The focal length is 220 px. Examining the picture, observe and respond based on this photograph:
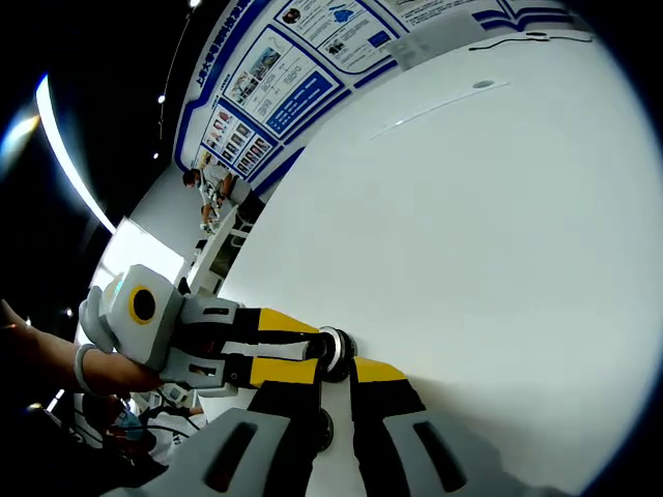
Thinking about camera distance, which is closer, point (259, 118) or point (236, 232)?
point (236, 232)

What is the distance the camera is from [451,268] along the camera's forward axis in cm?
13.4

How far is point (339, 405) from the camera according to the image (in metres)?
0.132

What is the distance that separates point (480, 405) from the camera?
0.242 feet

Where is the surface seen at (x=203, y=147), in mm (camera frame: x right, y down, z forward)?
(-2135, -1755, 2765)

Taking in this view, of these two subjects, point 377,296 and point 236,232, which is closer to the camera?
point 377,296

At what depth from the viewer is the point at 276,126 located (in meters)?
2.259

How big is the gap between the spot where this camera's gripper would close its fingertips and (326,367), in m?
0.023

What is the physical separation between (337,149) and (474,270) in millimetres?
470

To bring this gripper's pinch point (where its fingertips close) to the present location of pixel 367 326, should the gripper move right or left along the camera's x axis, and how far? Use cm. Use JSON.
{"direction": "right", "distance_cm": 2.0}

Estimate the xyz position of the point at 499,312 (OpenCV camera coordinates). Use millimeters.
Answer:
(92, 31, 95)

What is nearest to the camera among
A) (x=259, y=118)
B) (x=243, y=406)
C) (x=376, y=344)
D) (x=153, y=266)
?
(x=376, y=344)

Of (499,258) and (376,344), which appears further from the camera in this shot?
(376,344)

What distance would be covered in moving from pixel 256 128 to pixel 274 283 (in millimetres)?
2762

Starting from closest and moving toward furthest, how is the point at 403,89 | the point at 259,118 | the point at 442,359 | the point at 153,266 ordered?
the point at 442,359, the point at 403,89, the point at 259,118, the point at 153,266

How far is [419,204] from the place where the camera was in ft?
0.628

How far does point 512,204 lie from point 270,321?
20.0 centimetres

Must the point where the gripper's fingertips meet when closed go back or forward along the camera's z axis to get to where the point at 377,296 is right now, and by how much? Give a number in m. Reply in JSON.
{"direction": "forward", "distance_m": 0.043}

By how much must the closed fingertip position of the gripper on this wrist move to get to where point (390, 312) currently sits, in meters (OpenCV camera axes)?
(0.035, -0.021, 0.027)

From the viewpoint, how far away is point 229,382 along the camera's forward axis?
12.3 cm

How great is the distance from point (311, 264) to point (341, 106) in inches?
87.33

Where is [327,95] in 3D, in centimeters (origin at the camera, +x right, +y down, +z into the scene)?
(-7.9, -161.3, 178.2)

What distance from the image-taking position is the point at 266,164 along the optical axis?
9.408 ft

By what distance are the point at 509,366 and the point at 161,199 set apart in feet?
15.620

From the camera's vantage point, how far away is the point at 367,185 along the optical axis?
0.281m

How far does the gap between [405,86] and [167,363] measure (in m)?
0.756

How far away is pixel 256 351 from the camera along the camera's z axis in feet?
0.818
